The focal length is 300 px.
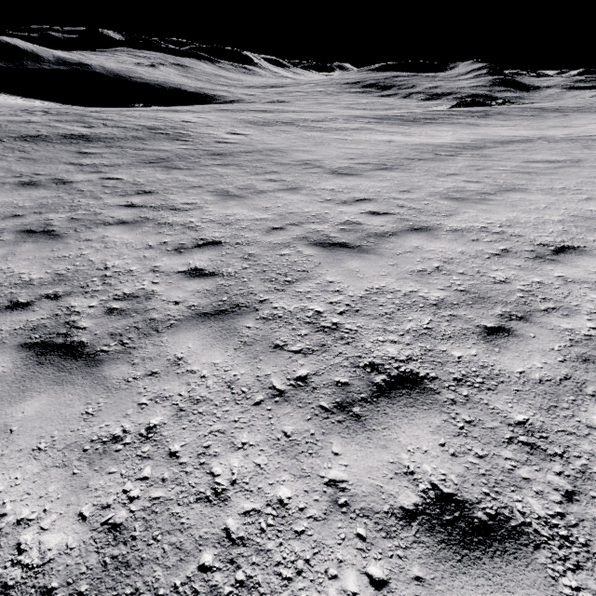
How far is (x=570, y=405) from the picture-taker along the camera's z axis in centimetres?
238

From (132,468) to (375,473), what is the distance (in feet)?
5.71

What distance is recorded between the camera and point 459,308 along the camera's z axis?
353 cm

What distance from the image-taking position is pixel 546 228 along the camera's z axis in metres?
5.38

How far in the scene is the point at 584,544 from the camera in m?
1.67

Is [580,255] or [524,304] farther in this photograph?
[580,255]

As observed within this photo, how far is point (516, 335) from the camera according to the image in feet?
10.1

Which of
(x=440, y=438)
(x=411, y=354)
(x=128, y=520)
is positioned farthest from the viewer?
(x=411, y=354)

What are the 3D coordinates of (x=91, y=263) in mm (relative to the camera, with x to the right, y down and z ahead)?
(-3385, -573, 4891)

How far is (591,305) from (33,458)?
5.63 m

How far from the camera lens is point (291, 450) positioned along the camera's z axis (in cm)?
222

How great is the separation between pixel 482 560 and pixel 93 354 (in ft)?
12.1

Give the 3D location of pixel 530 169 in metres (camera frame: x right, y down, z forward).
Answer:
(7.47, -4.12, 9.59)

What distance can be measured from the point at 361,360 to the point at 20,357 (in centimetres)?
360

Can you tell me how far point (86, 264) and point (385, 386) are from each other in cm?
493

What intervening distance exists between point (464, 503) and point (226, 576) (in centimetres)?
148

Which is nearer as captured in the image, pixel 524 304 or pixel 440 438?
pixel 440 438

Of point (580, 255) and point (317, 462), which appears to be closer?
point (317, 462)

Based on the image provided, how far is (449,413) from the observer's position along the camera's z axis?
2.39 m

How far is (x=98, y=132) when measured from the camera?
1598 centimetres

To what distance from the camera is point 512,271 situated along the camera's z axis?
419 centimetres

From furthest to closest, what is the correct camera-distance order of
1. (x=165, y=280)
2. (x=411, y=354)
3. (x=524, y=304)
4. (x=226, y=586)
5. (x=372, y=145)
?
(x=372, y=145)
(x=165, y=280)
(x=524, y=304)
(x=411, y=354)
(x=226, y=586)

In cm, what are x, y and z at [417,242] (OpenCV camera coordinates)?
(210, -97, 523)
